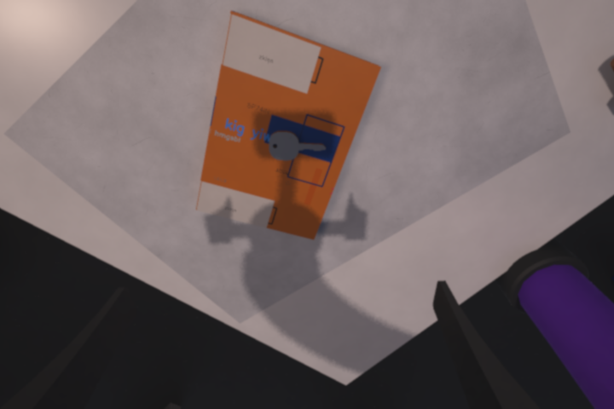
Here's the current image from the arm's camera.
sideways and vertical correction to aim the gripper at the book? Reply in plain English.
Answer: Aligning the claw with the book in the tool frame takes 2.9 cm to the left and 2.1 cm up.
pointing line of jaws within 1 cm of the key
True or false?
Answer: false
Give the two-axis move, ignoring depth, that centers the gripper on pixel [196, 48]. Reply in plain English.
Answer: To face pixel [196, 48] head-on, the hand should translate 8.4 cm to the left and 6.1 cm up.
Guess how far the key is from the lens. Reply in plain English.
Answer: The estimated depth of the key from the camera is 29.4 cm.
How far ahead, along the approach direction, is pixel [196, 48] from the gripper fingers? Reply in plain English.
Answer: Looking down the gripper's axis, the fingertips are behind pixel [196, 48] by 20.9 cm.
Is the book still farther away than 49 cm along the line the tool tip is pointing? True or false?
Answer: false
